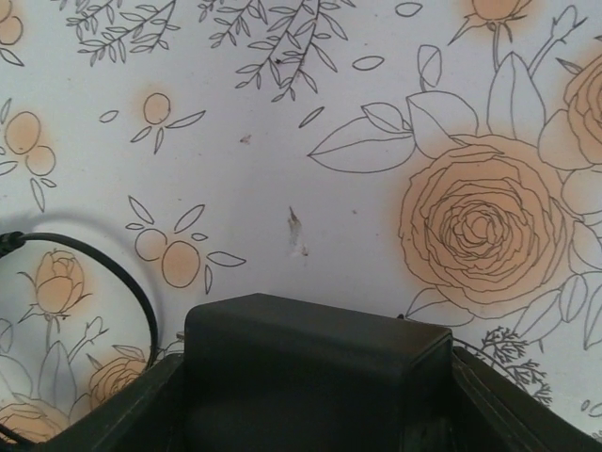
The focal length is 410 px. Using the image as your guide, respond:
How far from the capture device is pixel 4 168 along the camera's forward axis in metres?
0.120

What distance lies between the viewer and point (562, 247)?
9.2cm

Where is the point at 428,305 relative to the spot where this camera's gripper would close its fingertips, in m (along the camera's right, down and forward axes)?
(0.027, -0.015, 0.003)

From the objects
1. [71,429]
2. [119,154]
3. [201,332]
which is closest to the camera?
[71,429]

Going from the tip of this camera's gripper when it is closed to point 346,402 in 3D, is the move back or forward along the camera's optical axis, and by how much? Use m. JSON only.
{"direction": "back", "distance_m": 0.025}

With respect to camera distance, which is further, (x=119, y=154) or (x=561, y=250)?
(x=119, y=154)

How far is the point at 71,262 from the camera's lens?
0.117 m

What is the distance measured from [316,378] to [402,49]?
7.8 cm

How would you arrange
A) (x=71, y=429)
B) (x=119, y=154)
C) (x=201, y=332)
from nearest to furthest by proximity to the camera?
(x=71, y=429)
(x=201, y=332)
(x=119, y=154)

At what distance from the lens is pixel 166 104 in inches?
4.32

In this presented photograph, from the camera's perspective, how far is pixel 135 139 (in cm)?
11.2

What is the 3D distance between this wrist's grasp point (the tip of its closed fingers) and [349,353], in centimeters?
2.8

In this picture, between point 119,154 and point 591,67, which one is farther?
point 119,154

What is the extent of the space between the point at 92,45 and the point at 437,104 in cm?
9.5

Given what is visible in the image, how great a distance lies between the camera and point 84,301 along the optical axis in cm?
11.6

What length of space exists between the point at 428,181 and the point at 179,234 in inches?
2.61

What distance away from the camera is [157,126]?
0.362 ft

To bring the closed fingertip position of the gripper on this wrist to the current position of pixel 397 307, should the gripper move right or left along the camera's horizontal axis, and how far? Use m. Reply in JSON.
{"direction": "right", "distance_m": 0.020}

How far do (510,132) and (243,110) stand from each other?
6.6 centimetres

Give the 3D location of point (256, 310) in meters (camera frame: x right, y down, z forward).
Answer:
(-0.010, 0.019, 0.089)

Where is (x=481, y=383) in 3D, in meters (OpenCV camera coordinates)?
(0.033, 0.029, 0.074)

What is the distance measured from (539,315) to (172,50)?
115 mm

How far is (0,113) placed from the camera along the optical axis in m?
0.120

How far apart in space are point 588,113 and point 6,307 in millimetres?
165

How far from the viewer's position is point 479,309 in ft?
0.314

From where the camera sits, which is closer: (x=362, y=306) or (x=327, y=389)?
(x=327, y=389)

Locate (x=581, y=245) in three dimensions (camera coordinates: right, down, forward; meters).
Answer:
(0.065, 0.004, 0.091)
